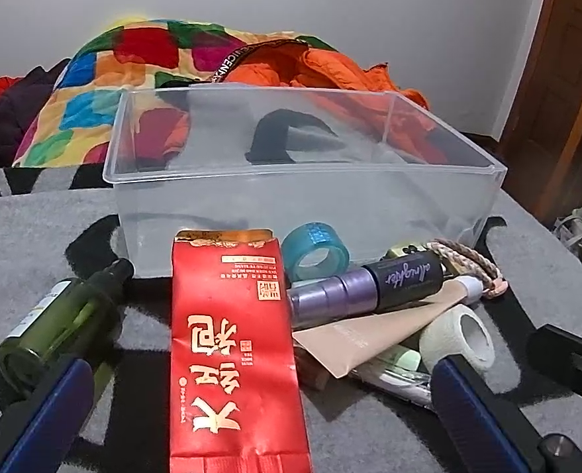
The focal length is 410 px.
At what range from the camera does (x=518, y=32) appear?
1.992m

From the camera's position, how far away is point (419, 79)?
2081 millimetres

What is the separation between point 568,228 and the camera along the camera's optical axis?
4.600 ft

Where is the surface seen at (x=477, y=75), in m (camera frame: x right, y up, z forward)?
(1.143, 0.967, 2.146)

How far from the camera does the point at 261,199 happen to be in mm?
218

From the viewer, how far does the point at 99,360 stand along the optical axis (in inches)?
6.77

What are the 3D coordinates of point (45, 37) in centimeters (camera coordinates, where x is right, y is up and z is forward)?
(-105.6, 88.2, 138.6)

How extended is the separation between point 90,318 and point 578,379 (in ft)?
0.649

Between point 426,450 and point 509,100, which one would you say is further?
point 509,100

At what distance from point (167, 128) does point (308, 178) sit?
0.170 metres

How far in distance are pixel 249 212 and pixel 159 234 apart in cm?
5.1

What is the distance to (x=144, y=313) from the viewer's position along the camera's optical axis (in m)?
0.208

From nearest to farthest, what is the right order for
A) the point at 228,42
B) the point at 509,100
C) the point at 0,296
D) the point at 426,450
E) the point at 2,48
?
the point at 426,450 < the point at 0,296 < the point at 228,42 < the point at 2,48 < the point at 509,100

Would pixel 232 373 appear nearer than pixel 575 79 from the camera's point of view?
Yes

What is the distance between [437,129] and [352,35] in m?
1.755

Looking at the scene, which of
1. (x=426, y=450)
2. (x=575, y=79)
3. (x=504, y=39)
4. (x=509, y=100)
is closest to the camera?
(x=426, y=450)

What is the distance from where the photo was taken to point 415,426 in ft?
0.566

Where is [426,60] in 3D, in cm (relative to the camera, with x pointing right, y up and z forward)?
(75.4, 96.2, 200.6)

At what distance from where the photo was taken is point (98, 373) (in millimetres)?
171

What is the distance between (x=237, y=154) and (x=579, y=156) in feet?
4.800

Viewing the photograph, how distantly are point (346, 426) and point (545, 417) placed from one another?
12.0cm

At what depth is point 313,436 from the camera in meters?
0.164
